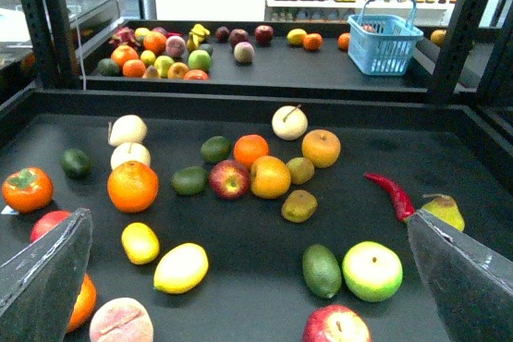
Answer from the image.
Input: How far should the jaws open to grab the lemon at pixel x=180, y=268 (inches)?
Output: About 2.6 inches.
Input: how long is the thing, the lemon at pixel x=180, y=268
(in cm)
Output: About 9.3 centimeters.
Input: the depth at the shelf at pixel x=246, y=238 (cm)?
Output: About 67.4 centimeters.
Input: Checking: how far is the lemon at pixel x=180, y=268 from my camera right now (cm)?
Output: About 55.2 centimeters.
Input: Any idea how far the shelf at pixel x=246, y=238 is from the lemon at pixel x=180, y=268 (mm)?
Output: About 163 millimeters.
